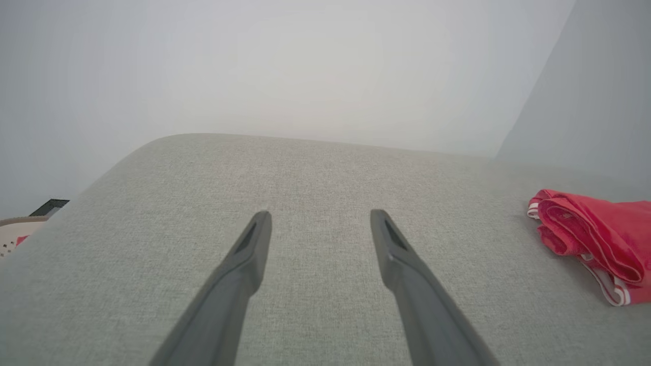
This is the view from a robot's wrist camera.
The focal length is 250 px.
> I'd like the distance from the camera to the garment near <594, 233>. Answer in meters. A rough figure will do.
Roughly 0.25 meters.
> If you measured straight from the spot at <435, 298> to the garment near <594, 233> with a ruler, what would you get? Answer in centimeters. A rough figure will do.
Roughly 32 centimeters.
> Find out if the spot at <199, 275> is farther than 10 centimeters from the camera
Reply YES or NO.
YES.
